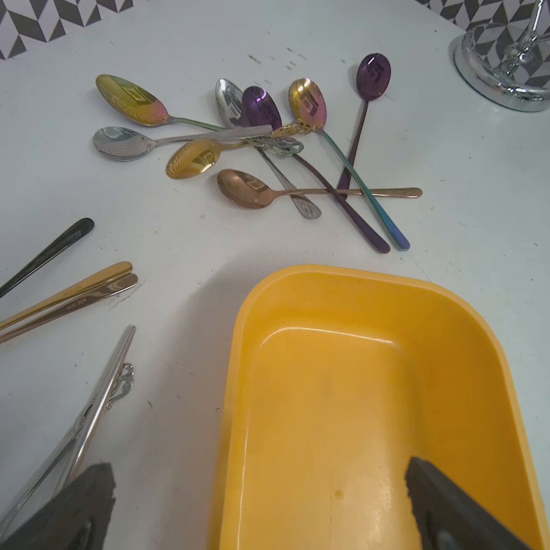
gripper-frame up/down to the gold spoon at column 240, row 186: 0.041 m up
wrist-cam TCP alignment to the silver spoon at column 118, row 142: 0.122 m to the left and 0.074 m up
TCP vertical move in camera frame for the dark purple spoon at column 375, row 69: up
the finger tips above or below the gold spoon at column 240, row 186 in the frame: below
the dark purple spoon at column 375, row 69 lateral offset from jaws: 0.164 m to the right
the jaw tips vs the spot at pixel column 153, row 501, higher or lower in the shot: higher
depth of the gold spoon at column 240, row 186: 0.286 m
